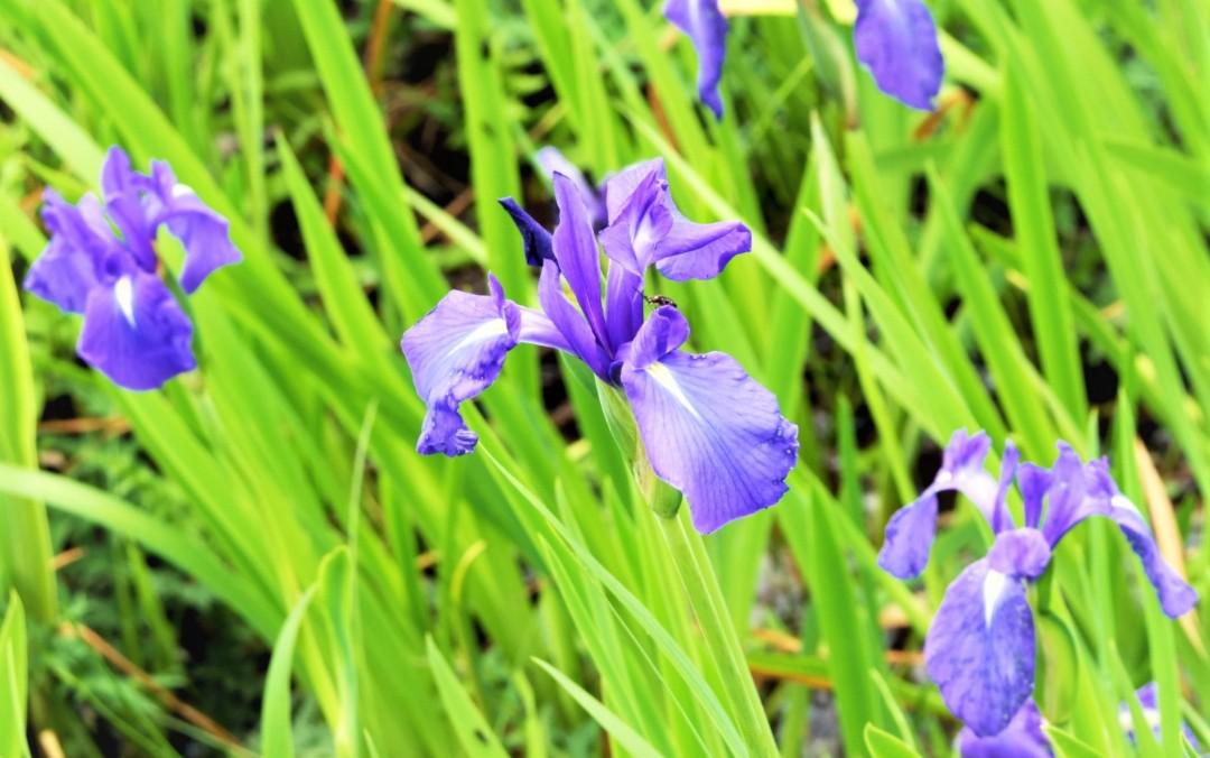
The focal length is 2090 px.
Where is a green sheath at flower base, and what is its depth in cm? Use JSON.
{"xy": [635, 452], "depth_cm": 58.4}
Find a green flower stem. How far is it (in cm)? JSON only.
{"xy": [717, 634], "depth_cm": 60.4}
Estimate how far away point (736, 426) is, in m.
0.551
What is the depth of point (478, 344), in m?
0.587
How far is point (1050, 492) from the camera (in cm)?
70.4
